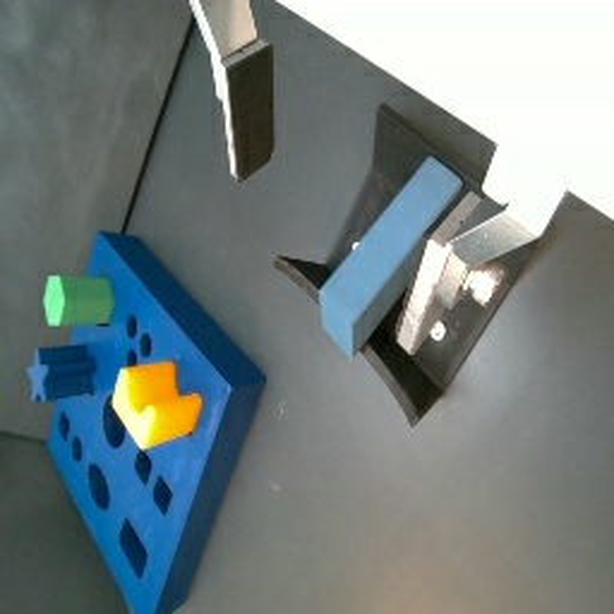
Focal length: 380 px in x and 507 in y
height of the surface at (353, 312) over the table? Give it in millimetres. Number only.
95
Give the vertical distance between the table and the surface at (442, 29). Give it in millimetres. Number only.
212
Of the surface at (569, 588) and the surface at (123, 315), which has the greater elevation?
surface at (123, 315)
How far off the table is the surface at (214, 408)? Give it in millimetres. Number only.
50
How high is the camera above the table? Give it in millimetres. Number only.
286
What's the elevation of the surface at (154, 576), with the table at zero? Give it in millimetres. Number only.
50
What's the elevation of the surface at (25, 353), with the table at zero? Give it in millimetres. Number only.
55
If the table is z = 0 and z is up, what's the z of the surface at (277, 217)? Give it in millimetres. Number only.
0
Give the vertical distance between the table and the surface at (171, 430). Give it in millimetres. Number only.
76
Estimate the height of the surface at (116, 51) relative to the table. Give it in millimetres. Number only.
51
